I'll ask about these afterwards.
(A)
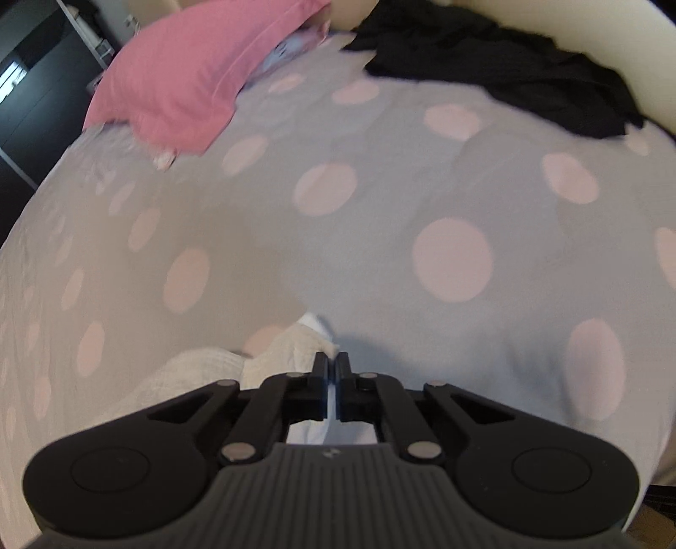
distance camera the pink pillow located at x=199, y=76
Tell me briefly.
Close to 43.5 cm.
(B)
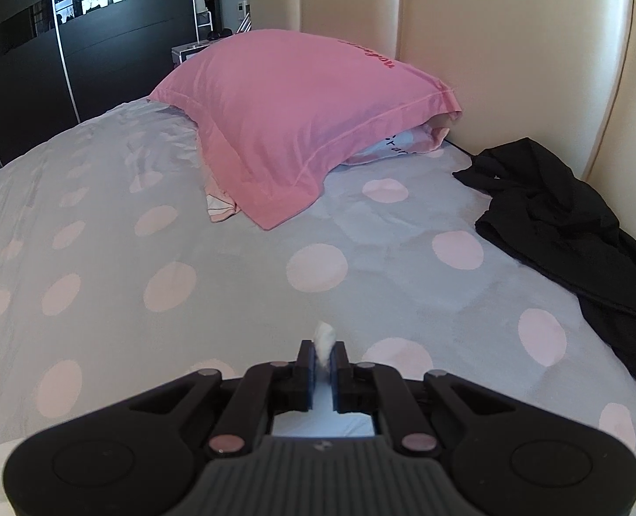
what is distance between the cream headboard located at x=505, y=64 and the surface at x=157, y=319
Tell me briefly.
64.2 cm or so.
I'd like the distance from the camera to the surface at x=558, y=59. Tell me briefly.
33.0 cm or so.
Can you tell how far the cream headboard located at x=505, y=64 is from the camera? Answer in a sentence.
It's roughly 42.1 cm from the lens.
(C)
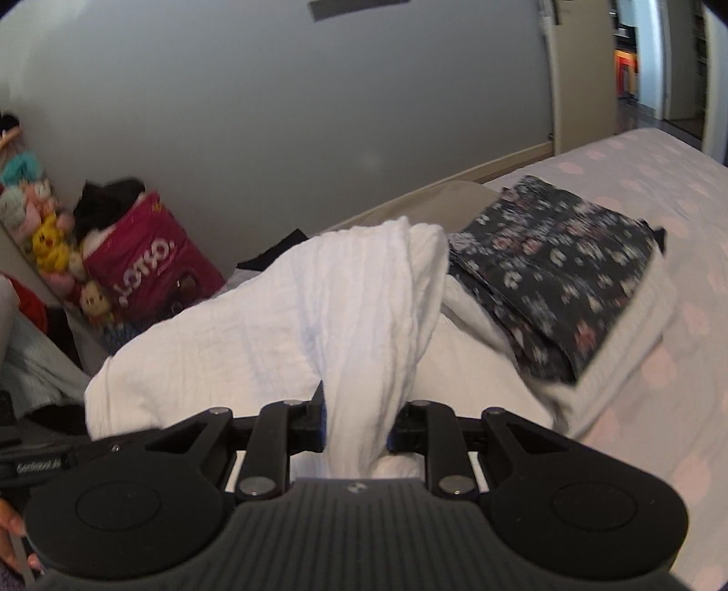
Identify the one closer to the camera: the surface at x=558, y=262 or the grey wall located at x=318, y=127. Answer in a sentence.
That would be the surface at x=558, y=262.
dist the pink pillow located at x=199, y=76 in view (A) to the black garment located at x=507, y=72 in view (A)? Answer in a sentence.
It comes to 49.5 cm.
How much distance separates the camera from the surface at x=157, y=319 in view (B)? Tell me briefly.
33.6 cm, roughly.
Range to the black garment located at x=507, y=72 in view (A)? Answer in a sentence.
It's roughly 30.6 cm from the lens.
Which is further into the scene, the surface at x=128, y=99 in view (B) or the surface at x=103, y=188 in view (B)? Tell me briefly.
Farther: the surface at x=128, y=99 in view (B)
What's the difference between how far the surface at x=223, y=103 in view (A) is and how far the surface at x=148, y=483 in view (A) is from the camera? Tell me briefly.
Roughly 41.7 cm.
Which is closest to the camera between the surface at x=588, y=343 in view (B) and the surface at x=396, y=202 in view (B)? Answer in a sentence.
Pretty sure it's the surface at x=588, y=343 in view (B).
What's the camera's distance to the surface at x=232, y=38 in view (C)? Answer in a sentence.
That's 90.9 cm.
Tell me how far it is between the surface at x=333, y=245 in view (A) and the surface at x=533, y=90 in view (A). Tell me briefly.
About 33.1 cm, straight-line.
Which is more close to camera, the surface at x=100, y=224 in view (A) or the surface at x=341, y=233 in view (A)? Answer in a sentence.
The nearer one is the surface at x=341, y=233 in view (A).
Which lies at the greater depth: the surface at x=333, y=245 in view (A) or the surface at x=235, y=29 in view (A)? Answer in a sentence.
It would be the surface at x=235, y=29 in view (A).
